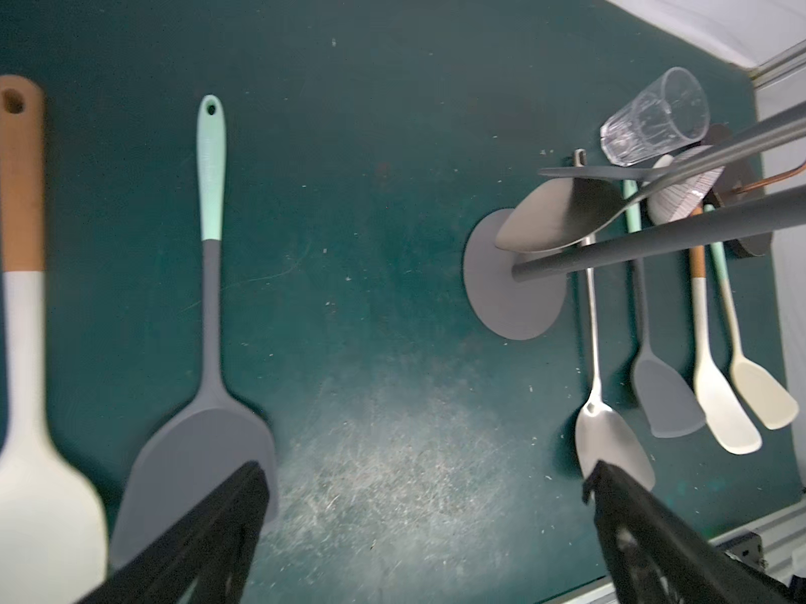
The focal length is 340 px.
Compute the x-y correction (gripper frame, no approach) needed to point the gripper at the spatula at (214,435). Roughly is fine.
16 centimeters left / 12 centimeters down.

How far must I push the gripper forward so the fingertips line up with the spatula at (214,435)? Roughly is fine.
12 centimeters.

